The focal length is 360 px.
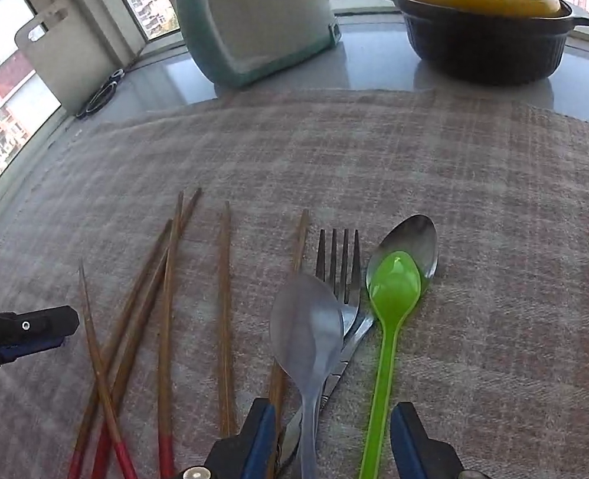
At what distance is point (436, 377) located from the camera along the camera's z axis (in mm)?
144

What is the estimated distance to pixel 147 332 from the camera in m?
0.211

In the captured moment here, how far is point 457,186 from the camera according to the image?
205mm

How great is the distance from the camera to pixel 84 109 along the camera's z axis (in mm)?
577

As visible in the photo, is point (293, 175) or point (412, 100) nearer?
point (293, 175)

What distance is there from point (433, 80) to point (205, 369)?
11.61 inches

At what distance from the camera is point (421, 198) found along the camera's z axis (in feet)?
0.681

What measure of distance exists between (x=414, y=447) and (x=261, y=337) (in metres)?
0.117

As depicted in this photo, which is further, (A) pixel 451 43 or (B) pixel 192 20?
(B) pixel 192 20

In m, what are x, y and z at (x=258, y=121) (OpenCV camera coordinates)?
(-0.033, -0.106, 0.313)

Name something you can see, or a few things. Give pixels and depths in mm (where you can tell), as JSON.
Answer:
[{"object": "green plastic spoon", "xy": [379, 393], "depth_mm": 145}, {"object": "metal spoon", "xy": [420, 240], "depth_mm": 174}, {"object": "teal-and-white cooker", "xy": [261, 15], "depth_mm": 314}, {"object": "metal fork", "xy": [350, 312], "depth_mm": 175}, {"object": "clear plastic spoon", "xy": [311, 375]}]

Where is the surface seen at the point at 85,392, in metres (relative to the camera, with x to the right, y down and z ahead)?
(-0.144, 0.093, 0.199)

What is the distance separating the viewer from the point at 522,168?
200 mm

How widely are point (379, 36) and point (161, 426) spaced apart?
1.439 ft

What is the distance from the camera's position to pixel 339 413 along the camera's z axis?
0.148m

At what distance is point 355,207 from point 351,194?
0.49 inches

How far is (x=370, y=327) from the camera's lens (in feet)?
0.552
